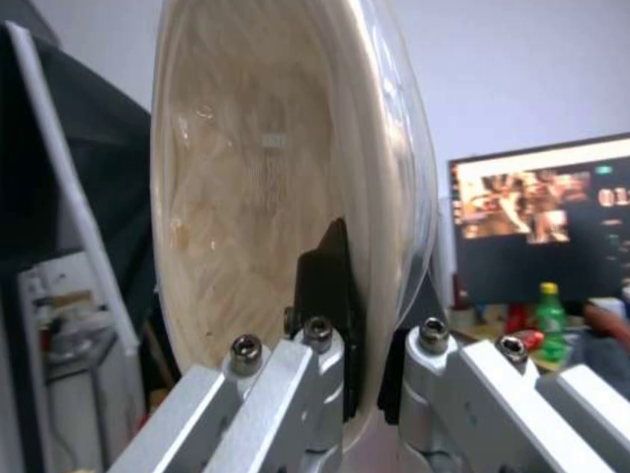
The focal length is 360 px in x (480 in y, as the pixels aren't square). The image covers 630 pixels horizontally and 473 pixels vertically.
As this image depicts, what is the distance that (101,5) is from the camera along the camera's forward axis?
232.3 cm

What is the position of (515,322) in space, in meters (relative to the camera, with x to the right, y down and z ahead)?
(0.627, 0.203, 1.120)

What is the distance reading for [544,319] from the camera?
1.028 metres

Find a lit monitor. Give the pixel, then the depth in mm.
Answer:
[562, 211], 1034 mm

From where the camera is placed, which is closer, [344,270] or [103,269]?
[344,270]

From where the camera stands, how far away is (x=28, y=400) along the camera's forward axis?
105.7 cm

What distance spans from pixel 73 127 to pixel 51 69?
0.395ft

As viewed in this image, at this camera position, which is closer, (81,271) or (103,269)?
(103,269)

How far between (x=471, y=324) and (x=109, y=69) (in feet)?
7.906

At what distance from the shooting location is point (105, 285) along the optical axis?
38.02 inches

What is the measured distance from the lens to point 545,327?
102.6 centimetres

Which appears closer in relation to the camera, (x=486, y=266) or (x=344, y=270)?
(x=344, y=270)

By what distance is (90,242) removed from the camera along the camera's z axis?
951 millimetres

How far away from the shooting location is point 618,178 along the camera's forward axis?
982mm

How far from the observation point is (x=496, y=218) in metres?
1.103

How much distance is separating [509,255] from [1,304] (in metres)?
1.459

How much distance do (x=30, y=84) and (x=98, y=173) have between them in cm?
20.9

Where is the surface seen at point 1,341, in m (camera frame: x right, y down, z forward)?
(-0.843, 0.211, 0.992)
